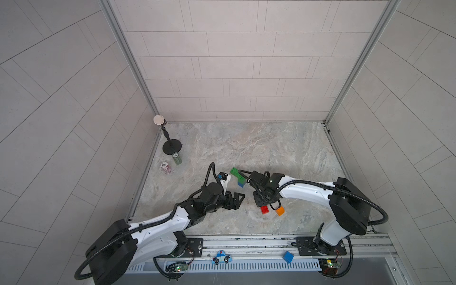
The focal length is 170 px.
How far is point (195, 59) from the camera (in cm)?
91.9
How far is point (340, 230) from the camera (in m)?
0.535
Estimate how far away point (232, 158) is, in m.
1.023
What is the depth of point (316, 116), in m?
1.218
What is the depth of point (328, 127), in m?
1.237
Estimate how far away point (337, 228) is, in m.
0.544
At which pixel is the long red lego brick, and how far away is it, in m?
(264, 210), 0.821 m
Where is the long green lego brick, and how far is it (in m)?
(234, 170), 0.871 m
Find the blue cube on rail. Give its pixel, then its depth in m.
(288, 256), 0.700 m
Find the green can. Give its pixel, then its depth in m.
(178, 159), 0.964 m
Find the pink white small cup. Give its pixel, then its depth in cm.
(167, 169), 92.4 cm
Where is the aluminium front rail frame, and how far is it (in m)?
(277, 253), 0.728 m
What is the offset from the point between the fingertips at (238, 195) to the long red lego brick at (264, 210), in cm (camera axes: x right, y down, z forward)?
12.6, 7.7, 1.6
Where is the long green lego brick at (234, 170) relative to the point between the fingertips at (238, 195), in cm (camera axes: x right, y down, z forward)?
-2.0, -10.0, 6.6
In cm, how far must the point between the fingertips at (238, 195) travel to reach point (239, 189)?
9.6
